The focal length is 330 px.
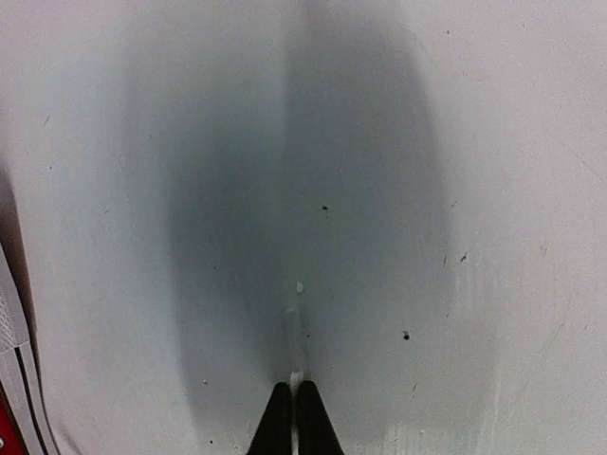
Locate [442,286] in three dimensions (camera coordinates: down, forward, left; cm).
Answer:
(1.6, 8.5, -4.1)

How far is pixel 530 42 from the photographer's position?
7.3 cm

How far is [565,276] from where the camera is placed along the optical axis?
2.96 inches

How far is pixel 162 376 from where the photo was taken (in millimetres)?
107

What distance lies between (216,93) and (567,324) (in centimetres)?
13.4

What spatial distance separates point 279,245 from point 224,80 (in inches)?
2.18

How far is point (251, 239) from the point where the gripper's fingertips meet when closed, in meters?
0.051

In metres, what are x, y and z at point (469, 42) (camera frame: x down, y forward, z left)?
(-0.056, 0.078, -0.052)

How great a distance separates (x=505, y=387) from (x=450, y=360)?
24mm

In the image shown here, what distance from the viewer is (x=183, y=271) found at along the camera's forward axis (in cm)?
10.2

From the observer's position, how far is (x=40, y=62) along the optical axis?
0.118 meters

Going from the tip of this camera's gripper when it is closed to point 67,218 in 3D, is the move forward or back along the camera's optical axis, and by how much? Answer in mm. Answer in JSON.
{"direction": "forward", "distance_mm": 20}

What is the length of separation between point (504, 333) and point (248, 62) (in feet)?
0.376

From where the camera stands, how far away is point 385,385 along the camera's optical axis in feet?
0.294

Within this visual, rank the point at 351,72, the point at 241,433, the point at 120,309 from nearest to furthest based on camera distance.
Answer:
1. the point at 241,433
2. the point at 351,72
3. the point at 120,309

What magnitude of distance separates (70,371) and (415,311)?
0.153 meters

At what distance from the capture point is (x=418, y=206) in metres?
0.085

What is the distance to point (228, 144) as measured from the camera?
96mm

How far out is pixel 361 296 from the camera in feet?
0.294

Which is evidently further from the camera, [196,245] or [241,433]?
[196,245]

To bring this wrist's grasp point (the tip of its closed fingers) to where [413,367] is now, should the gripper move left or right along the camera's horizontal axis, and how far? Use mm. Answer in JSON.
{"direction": "right", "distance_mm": 33}

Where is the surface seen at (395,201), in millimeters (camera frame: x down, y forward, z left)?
(-7, 86, -27)

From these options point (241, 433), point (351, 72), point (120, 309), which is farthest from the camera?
point (120, 309)

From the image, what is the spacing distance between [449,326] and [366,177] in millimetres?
49

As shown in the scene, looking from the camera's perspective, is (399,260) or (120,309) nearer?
(399,260)

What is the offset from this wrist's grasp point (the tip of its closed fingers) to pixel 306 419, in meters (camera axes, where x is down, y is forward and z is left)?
(-0.004, -0.023, 0.000)
